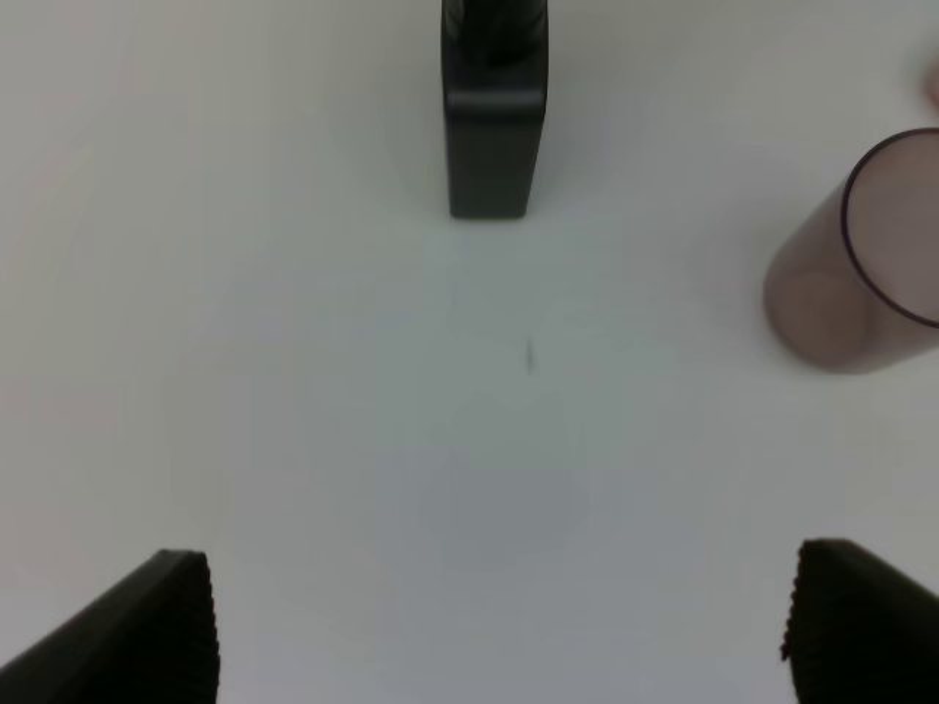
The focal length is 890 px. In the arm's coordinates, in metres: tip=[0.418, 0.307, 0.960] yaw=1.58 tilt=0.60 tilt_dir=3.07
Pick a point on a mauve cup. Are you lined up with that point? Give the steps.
Mauve cup: at (853, 285)
Spot straight below the gripper: (453, 547)
Offset right in the picture: about 0.127 m
Offset up in the picture: about 0.083 m
Picture right, in the arm's axes = (cos(yaw), sin(yaw)) = (cos(1.58), sin(1.58)) = (-0.009, 1.000)
Picture up, in the arm's axes = (-sin(yaw), cos(yaw)) = (-1.000, -0.009)
Move = offset right * picture right + offset up * picture up = 0.127 * (-0.009, 1.000) + 0.083 * (-1.000, -0.009) = (-0.084, 0.126) m
Goal = tip + move = (0.418, 0.307) + (-0.084, 0.126) = (0.334, 0.433) m
Length of the move = sqrt((-0.084)^2 + 0.126^2) = 0.151 m
Lined up (within 0.02 m)? 0.151 >= 0.02, so no
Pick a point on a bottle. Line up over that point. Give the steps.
Bottle: at (493, 55)
Spot straight below the gripper: (453, 547)
Offset right in the picture: about 0.010 m
Offset up in the picture: about 0.154 m
Picture right, in the arm's axes = (cos(yaw), sin(yaw)) = (cos(1.58), sin(1.58)) = (-0.009, 1.000)
Picture up, in the arm's axes = (-sin(yaw), cos(yaw)) = (-1.000, -0.009)
Move = offset right * picture right + offset up * picture up = 0.010 * (-0.009, 1.000) + 0.154 * (-1.000, -0.009) = (-0.154, 0.009) m
Goal = tip + move = (0.418, 0.307) + (-0.154, 0.009) = (0.264, 0.316) m
Length of the move = sqrt((-0.154)^2 + 0.009^2) = 0.154 m
Lined up to begin with (within 0.02 m)? 0.154 >= 0.02, so no
